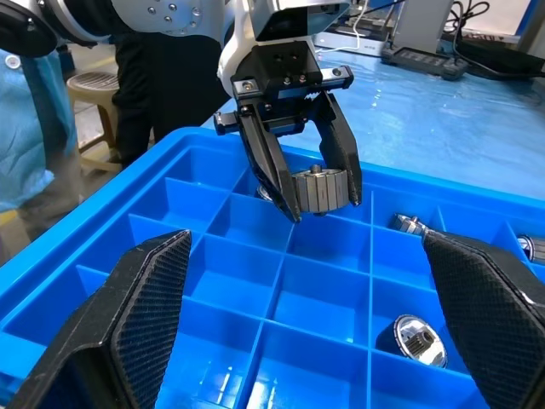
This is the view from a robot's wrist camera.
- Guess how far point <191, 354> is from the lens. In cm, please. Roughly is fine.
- Approx. 18 centimeters.
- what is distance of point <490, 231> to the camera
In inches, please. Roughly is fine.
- Approx. 10 inches.
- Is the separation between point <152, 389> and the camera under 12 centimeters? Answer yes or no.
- Yes.
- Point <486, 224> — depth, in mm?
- Approx. 259 millimeters.
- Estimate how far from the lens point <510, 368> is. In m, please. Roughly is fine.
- Approx. 0.07 meters.
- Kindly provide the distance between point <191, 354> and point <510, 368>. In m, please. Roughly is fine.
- Approx. 0.15 meters.
